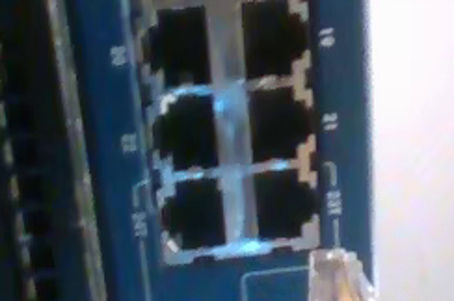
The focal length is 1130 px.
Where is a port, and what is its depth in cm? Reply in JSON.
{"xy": [183, 130], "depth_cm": 17.5}
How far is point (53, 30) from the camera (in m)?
0.155
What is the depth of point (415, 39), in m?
4.058
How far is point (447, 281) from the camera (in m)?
4.867
